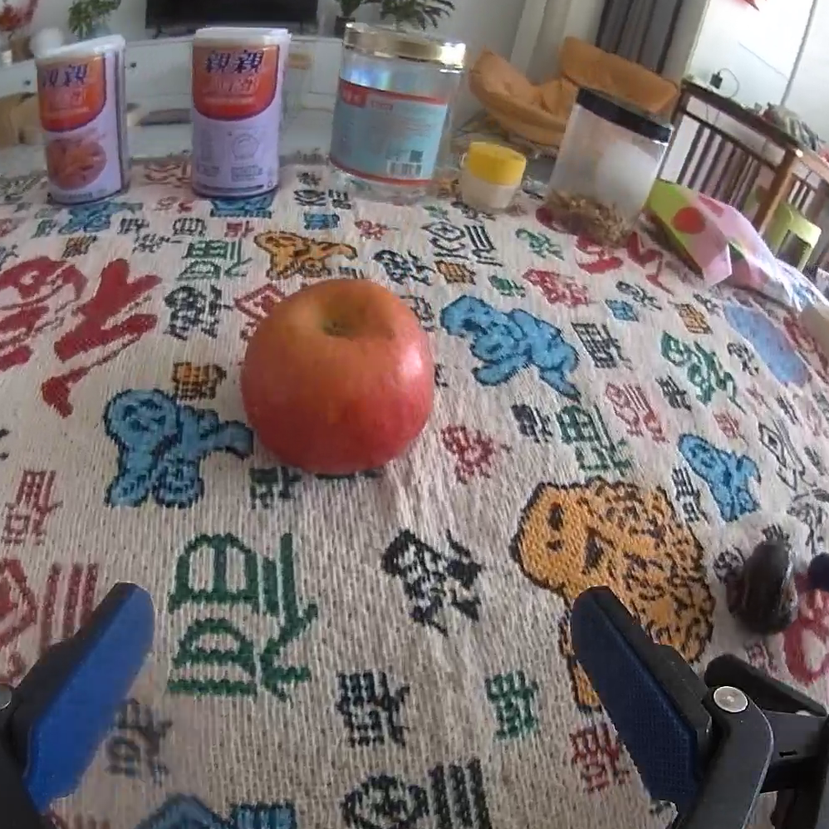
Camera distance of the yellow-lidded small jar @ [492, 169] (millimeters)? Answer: The camera sees the yellow-lidded small jar @ [492, 169] at a depth of 330 millimeters.
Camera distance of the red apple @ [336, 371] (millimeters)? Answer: The camera sees the red apple @ [336, 371] at a depth of 147 millimeters.
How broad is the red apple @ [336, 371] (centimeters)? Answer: From the image, the width of the red apple @ [336, 371] is estimated at 6.1 centimeters.
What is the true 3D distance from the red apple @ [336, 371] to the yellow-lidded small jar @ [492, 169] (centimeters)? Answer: The direct distance between the red apple @ [336, 371] and the yellow-lidded small jar @ [492, 169] works out to 27.9 centimeters.
